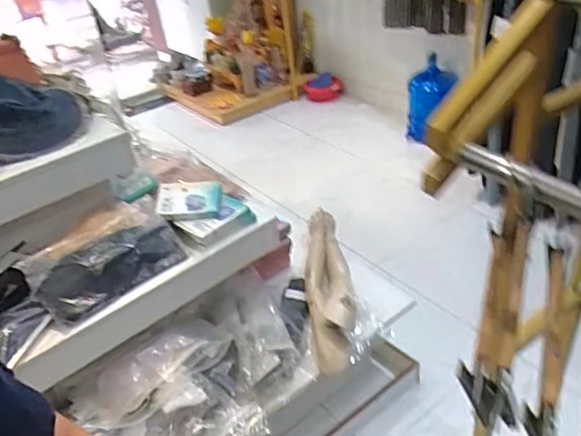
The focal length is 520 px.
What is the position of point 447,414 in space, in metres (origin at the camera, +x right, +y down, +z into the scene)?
(0.451, 0.562, 1.465)

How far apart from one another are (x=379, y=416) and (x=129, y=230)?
906 millimetres

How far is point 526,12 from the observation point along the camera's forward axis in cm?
46.9

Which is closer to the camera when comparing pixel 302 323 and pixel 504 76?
pixel 504 76

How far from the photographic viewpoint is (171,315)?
140.2 centimetres

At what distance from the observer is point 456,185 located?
2.33 meters

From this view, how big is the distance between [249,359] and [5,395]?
984mm

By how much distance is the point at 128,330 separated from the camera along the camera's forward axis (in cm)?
138.1

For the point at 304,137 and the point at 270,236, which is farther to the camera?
the point at 304,137

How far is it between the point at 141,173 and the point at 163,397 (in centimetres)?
61.5

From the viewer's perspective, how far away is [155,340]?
4.311 ft

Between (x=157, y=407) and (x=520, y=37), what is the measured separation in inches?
41.12

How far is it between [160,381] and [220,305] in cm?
28.9

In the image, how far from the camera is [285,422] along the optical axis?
63.07 inches

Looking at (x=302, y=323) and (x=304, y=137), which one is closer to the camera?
(x=302, y=323)

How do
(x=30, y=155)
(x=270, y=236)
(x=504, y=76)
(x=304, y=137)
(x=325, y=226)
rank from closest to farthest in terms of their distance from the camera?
(x=504, y=76) < (x=30, y=155) < (x=270, y=236) < (x=325, y=226) < (x=304, y=137)

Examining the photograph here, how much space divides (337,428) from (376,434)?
0.383 ft

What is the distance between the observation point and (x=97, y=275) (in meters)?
1.22

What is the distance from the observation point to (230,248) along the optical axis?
146.1 cm

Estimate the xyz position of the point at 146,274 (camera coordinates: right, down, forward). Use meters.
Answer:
(-0.342, 0.135, 1.251)

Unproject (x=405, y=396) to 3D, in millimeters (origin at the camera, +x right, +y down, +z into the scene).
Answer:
(347, 540, 1555)

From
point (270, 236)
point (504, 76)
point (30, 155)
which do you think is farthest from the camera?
point (270, 236)

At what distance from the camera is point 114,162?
1427 millimetres
